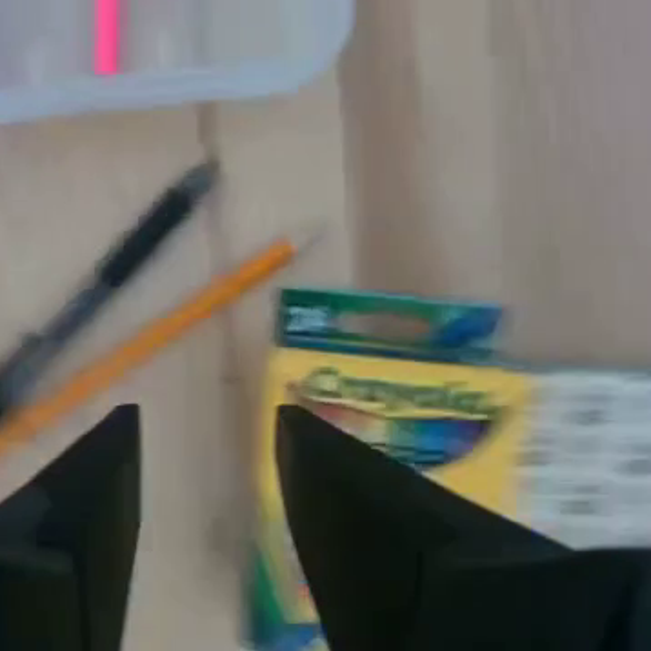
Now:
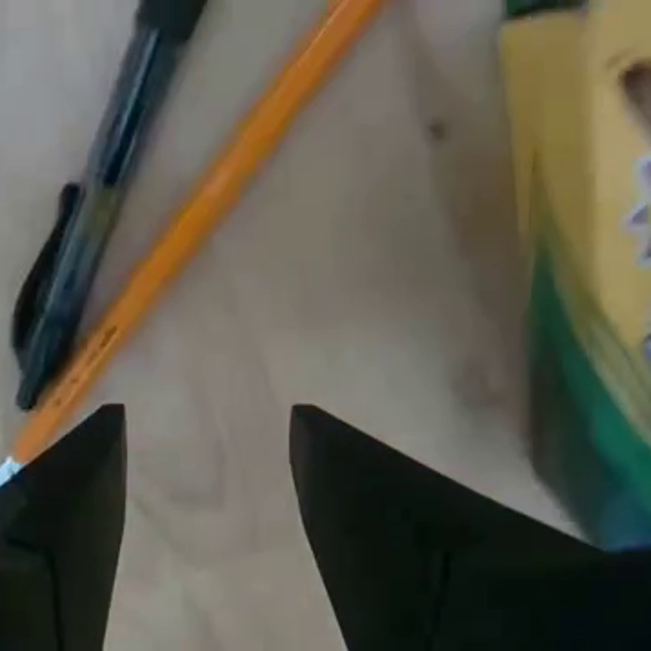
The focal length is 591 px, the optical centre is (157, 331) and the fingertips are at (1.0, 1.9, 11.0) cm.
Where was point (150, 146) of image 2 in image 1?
[82, 331]
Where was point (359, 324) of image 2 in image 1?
[161, 475]
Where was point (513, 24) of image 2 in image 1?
[266, 342]
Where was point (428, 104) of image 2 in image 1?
[225, 367]
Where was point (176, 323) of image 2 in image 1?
[63, 436]
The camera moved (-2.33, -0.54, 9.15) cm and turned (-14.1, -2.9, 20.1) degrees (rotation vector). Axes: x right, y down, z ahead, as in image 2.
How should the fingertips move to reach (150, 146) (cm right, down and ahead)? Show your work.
Same point in image 1: (82, 331)
Lens distortion: small
Without the rotation = (82, 331) rotated by (14.1, 2.9, -20.1) degrees = (89, 208)
Shift in y = 208 − 146 = 62 px
Pixels from centre = 208 − 331 = -123 px
Depth = (focal length × move down − pixels from centre × move ahead) / shift = (591 × (-0.54) − (-123) × 9.15) / 62 = (-319.14 − (-1125.45)) / 62 = 806.31 / 62 = 13.0 cm
Right of the camera = (x − centre x) × depth / focal length = (150 − 157) × 13.0 / 591 = -0.2 cm
Down from the camera = (y − centre y) × depth / focal length = (146 − 331) × 13.0 / 591 = -4.1 cm
Offset = (right, down, depth) − fingertips = (-0.2, -4.1, 13.0) − (1.0, 1.9, 11.0) = (-1.2, -6.0, 2.0) cm
Is that point where the fingertips would close? no
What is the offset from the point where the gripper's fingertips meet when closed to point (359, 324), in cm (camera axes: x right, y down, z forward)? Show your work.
Same point in image 1: (161, 475)
Lens distortion: small
Without the rotation = (161, 475) rotated by (14.1, 2.9, -20.1) degrees = (213, 315)
Shift in x = 213 − 359 = -146 px
Pixels from centre = 213 − 157 = 56 px
Depth = (focal length × move right − pixels from centre × move ahead) / shift = (591 × (-2.33) − 56 × 9.15) / (-146) = (-1377.03 − 512.4) / (-146) = -1889.43 / (-146) = 12.9 cm
Right of the camera = (x − centre x) × depth / focal length = (359 − 157) × 12.9 / 591 = 4.4 cm
Down from the camera = (y − centre y) × depth / focal length = (324 − 331) × 12.9 / 591 = -0.2 cm
Offset = (right, down, depth) − fingertips = (4.4, -0.2, 12.9) − (1.0, 1.9, 11.0) = (3.4, -2.1, 1.9) cm
Is that point where the fingertips would close? no
